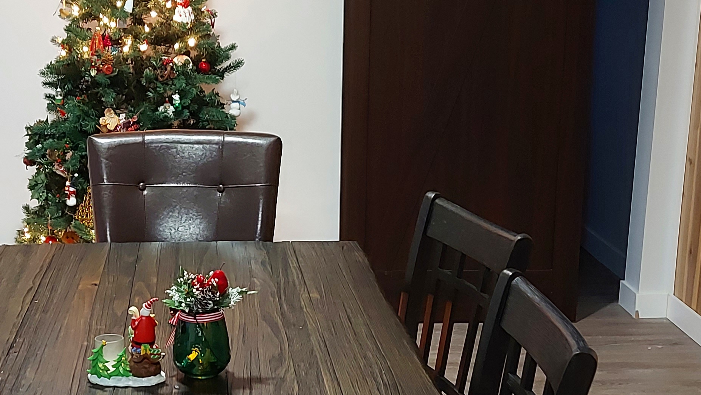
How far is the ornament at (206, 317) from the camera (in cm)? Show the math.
Edge pixels: (212, 271), (212, 378)
Actual span ~ 18.5 cm
Apparent span = 378 - 271 = 107 px
Focal length ~ 1210 px
Distance from the camera = focal length * actual span / apparent span = 1210 * 18.5 / 107 = 209.2 cm
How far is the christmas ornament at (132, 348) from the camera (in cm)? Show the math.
Edge pixels: (130, 305), (130, 387)
Actual span ~ 14.3 cm
Apparent span = 387 - 305 = 82 px
Distance from the camera = focal length * actual span / apparent span = 1210 * 14.3 / 82 = 211.0 cm
